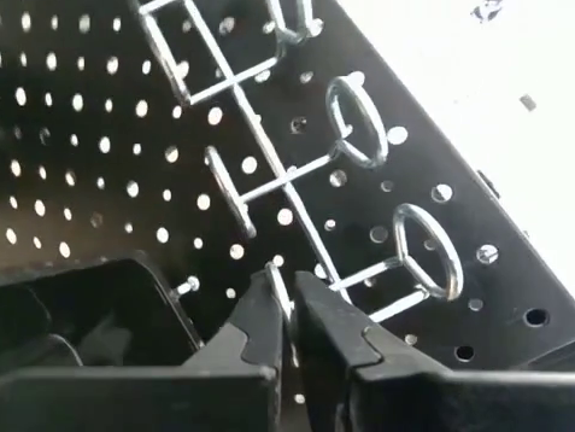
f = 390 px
Can you tell if point (377,176) is closer to the camera than point (27,88)?
=> Yes
Can you tell if point (432,321) is closer to the camera than point (127,272)?
=> Yes
Depth of point (78,41) from the viewer? Roughly is fine. Don't use digits.
=> Seventeen centimetres
What distance is point (239,169) from the camera at? Roughly is fine. Don't use digits.
=> Sixteen centimetres
